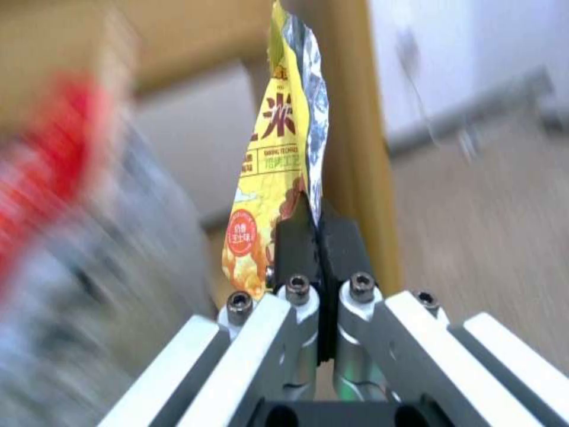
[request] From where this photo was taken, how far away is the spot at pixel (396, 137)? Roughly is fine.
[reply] 117 cm
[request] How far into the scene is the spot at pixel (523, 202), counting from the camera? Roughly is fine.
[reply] 68 cm
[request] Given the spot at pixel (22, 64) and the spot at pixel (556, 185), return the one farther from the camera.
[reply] the spot at pixel (556, 185)
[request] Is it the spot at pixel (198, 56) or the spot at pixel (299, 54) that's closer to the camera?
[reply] the spot at pixel (299, 54)
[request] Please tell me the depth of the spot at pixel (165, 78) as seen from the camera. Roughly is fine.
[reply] 37 cm
